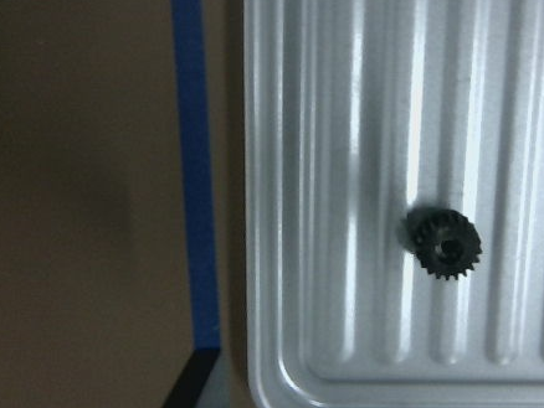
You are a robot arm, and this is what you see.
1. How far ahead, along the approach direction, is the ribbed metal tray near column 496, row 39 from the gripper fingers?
0.039 m
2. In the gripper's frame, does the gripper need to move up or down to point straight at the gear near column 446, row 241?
up
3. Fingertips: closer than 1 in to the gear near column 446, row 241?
no
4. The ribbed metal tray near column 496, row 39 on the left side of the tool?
no
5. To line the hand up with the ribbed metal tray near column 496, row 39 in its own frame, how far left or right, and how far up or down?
right 0.035 m, up 0.091 m
